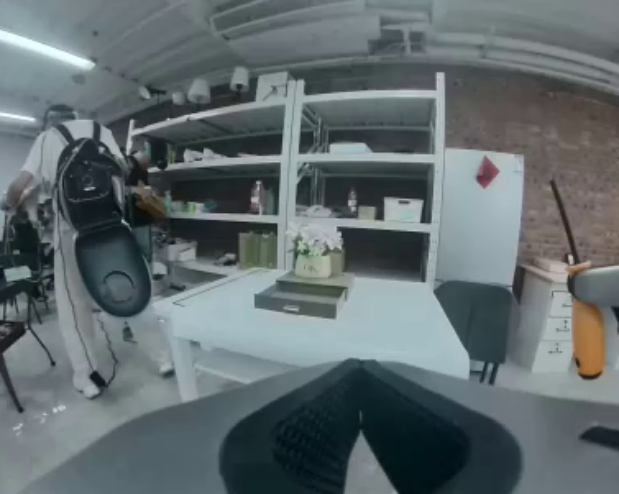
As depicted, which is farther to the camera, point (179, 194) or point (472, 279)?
point (179, 194)

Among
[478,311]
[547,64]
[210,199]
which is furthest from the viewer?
[210,199]

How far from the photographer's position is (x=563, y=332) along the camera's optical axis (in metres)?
1.157

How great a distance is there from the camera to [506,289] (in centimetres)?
80.4

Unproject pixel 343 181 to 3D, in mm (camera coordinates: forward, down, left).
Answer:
(2137, -585, -297)

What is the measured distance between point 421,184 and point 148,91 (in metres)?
2.824

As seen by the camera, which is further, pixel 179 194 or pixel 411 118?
pixel 179 194

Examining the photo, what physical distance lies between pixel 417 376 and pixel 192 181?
3.183 metres

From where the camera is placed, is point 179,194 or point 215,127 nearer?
point 215,127

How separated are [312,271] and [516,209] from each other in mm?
1333

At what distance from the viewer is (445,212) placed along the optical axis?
1371 mm

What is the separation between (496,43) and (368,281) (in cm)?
209.8

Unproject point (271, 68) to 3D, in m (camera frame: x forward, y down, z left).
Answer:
(2.195, -1.793, 0.434)

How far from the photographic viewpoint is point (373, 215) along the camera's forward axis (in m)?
1.536

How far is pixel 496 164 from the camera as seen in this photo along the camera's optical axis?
1200 mm

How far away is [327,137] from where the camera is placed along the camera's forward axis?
2.163m

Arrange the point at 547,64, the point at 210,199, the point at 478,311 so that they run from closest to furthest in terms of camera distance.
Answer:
the point at 478,311, the point at 547,64, the point at 210,199

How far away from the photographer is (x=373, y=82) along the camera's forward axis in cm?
197.6

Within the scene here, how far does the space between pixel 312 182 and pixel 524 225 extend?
193.0cm

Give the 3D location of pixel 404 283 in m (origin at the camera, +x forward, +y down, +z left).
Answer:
(0.972, 0.153, -0.392)

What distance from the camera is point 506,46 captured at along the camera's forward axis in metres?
1.237

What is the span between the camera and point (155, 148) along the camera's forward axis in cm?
179.8

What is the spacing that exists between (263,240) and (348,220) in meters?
0.639
